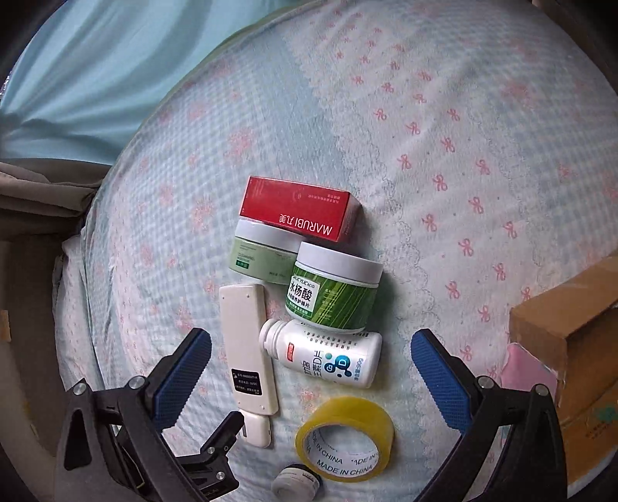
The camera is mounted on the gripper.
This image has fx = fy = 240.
how far is the spot at pixel <300, 266> from the spot at pixel <398, 324> in real life
Tell me briefly.
That's roughly 10.2 cm.
Tell me the distance from the viewpoint to the spot at pixel <372, 191>. Tell me briefly.
Looks like 20.4 cm.
What's the depth of the spot at pixel <119, 369> in this frame? Tell me briefly.
Depth: 44.1 cm.
